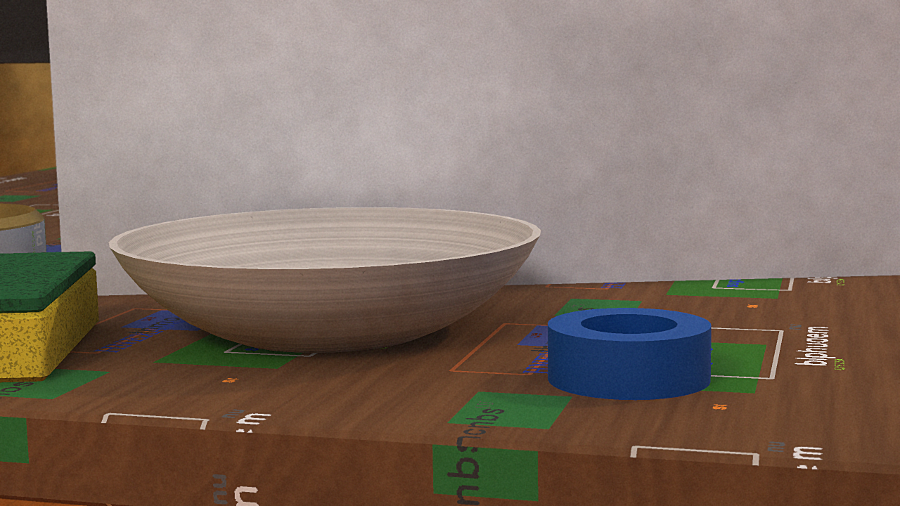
> Which is farther from the spot the photo was taken from, the bowl located at column 325, row 293 or point column 886, row 173?
1. point column 886, row 173
2. the bowl located at column 325, row 293
1.
> Which is farther from the spot the photo was taken from, point column 368, row 289 or point column 771, row 36?
1. point column 368, row 289
2. point column 771, row 36
2.
> Which is farther from the spot the photo was taken from, point column 343, row 258 or point column 467, row 296?
1. point column 343, row 258
2. point column 467, row 296
1.
> Point column 771, row 36 from the bowl located at column 325, row 293, distance?
1. 4 centimeters
2. 8 centimeters
3. 27 centimeters
4. 15 centimeters
3.
> Quick check: how far is point column 467, row 296 from point column 614, row 133?
1. 17 centimeters
2. 78 centimeters
3. 8 centimeters
4. 36 centimeters
1.
> How far is point column 614, row 133 from where the picture was taken?
1. 104 centimeters
2. 40 centimeters
3. 167 centimeters
4. 64 centimeters
4.
> What distance separates point column 558, row 179 from the camera?
1. 129 centimeters
2. 64 centimeters
3. 32 centimeters
4. 16 centimeters
2.
> Give an estimate of the distance between point column 343, row 258 and point column 368, row 289.
1. 14 centimeters
2. 66 centimeters
3. 7 centimeters
4. 31 centimeters
1.
